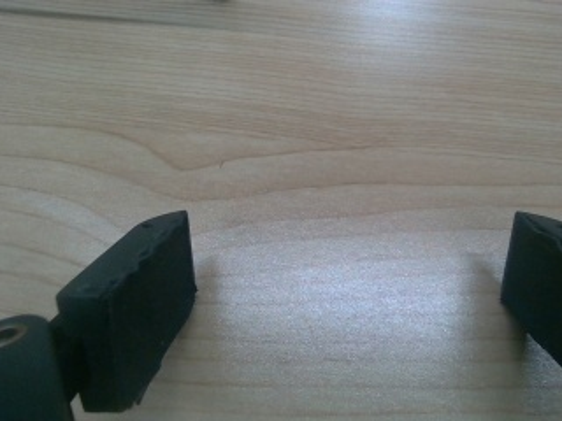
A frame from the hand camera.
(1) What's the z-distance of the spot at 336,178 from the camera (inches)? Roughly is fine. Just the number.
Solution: 5
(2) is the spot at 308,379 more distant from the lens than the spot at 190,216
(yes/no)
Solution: no
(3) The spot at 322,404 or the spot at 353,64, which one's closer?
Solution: spot at 322,404
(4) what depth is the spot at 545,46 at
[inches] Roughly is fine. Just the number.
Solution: 6
